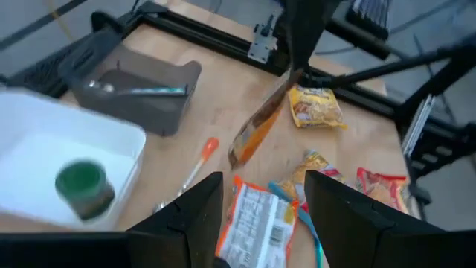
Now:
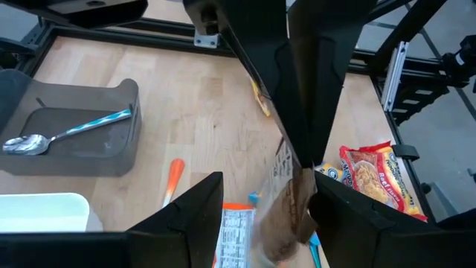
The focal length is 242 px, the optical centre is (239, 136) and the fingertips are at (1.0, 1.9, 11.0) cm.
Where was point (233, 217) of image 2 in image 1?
[254, 193]
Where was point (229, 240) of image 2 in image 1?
[247, 209]
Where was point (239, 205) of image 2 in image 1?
[260, 187]
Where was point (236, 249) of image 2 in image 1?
[251, 218]
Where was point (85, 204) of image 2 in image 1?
[143, 139]
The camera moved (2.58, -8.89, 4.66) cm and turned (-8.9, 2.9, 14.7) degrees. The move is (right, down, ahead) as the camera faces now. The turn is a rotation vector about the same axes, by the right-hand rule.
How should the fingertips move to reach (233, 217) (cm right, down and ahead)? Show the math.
Match in image 1: (254, 193)
Lens distortion: small
Without the rotation = (254, 193) rotated by (8.9, -2.9, -14.7) degrees = (251, 151)
Parallax in y = 151 − 217 = -66 px
Pixels from centre = 151 − 136 = 15 px
Depth = (focal length × move down − pixels from centre × move ahead) / parallax = (242 × (-8.89) − 15 × 4.66) / (-66) = (-2151.38 − 69.9) / (-66) = -2221.28 / (-66) = 33.7 cm
Right of the camera = (x − centre x) × depth / focal length = (233 − 239) × 33.7 / 242 = -0.8 cm
Down from the camera = (y − centre y) × depth / focal length = (217 − 136) × 33.7 / 242 = 11.3 cm
Offset = (right, down, depth) − fingertips = (-0.8, 11.3, 33.7) − (1.0, 1.9, 11.0) = (-1.8, 9.4, 22.7) cm
Is that point where the fingertips would close? no
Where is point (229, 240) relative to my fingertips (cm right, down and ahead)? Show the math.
Match in image 1: (247, 209)
Lens distortion: small
Without the rotation = (247, 209) rotated by (8.9, -2.9, -14.7) degrees = (248, 167)
Parallax in y = 167 − 240 = -73 px
Pixels from centre = 167 − 136 = 31 px
Depth = (focal length × move down − pixels from centre × move ahead) / parallax = (242 × (-8.89) − 31 × 4.66) / (-73) = (-2151.38 − 144.46) / (-73) = -2295.84 / (-73) = 31.4 cm
Right of the camera = (x − centre x) × depth / focal length = (229 − 239) × 31.4 / 242 = -1.3 cm
Down from the camera = (y − centre y) × depth / focal length = (240 − 136) × 31.4 / 242 = 13.5 cm
Offset = (right, down, depth) − fingertips = (-1.3, 13.5, 31.4) − (1.0, 1.9, 11.0) = (-2.3, 11.6, 20.4) cm
Is that point where the fingertips would close? no
